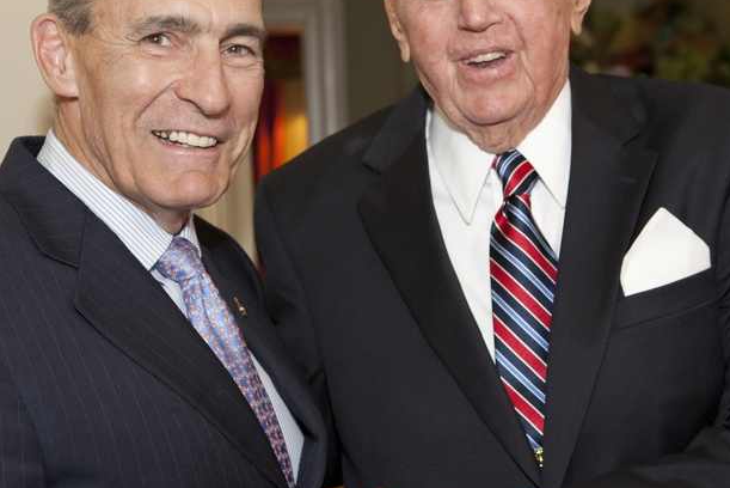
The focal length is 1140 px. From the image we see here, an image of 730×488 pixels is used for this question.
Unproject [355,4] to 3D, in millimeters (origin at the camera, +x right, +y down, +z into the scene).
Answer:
(-53, -1345, 6356)

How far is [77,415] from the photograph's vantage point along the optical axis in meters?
1.27

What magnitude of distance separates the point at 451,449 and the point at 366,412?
0.15 m

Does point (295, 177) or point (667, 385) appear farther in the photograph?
point (295, 177)

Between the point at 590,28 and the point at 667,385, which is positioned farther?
the point at 590,28

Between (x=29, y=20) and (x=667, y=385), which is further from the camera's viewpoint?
(x=29, y=20)

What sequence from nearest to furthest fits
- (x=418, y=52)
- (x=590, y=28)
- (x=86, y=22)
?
(x=86, y=22)
(x=418, y=52)
(x=590, y=28)

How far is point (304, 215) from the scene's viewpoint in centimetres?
185

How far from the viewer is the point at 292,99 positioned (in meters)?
7.97

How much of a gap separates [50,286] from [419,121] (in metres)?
0.75

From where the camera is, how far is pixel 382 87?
6.38 meters

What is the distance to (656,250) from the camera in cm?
160

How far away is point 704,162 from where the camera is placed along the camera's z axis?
1630mm

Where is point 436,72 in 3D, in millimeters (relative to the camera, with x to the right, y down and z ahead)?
(107, -257, 1703)

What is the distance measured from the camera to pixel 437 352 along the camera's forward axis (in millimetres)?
1645

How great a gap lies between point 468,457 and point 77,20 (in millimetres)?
800

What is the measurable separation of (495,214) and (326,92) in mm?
4761

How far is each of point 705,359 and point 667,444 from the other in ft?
0.42

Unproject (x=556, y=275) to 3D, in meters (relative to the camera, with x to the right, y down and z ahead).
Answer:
(0.27, 0.04, 1.64)

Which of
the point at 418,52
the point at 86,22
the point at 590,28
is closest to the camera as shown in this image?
the point at 86,22

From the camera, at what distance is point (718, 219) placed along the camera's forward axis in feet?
5.27

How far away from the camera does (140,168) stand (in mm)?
1450

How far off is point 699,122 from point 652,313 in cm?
30
